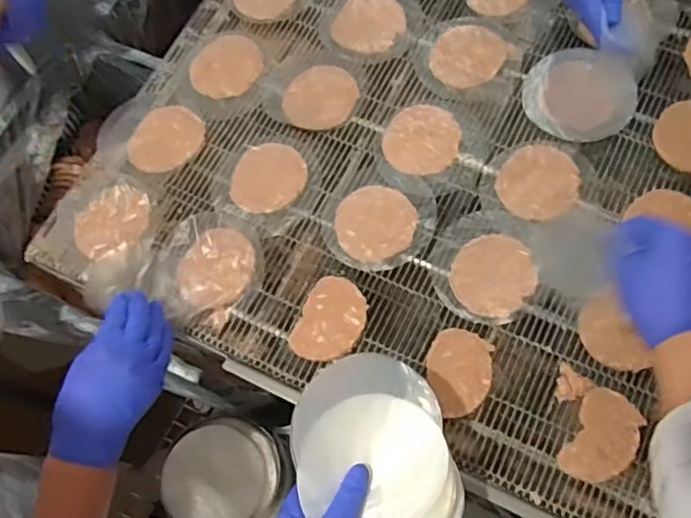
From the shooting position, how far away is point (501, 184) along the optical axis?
25.75 inches

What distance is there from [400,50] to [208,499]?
0.582 meters

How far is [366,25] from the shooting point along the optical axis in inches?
29.43

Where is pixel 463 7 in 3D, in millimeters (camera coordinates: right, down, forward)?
(144, -303, 749)

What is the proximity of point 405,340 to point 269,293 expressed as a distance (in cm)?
15.0

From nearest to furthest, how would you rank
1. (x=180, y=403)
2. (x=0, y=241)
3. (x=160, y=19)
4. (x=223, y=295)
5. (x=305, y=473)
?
(x=305, y=473) → (x=223, y=295) → (x=180, y=403) → (x=0, y=241) → (x=160, y=19)

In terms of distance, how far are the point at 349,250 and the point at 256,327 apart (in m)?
0.125

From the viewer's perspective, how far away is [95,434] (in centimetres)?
54.8

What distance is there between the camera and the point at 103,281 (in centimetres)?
65.2

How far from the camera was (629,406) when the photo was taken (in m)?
0.537

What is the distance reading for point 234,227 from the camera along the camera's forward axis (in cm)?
66.7

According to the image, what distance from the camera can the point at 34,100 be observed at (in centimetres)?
92.6

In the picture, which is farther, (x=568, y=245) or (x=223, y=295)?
(x=223, y=295)

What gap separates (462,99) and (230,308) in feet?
1.134

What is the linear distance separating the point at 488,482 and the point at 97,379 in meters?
0.361

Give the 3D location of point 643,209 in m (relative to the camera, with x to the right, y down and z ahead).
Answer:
(0.308, -0.051, 0.619)

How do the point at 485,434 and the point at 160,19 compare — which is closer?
the point at 485,434

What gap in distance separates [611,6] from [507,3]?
167 millimetres

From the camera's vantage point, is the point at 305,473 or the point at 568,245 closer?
the point at 305,473

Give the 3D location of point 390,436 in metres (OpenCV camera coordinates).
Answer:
(0.037, 0.145, 0.494)

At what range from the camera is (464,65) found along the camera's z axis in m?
0.708

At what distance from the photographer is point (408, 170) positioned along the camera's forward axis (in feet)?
2.220

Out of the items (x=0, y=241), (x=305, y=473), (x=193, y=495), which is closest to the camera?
(x=305, y=473)
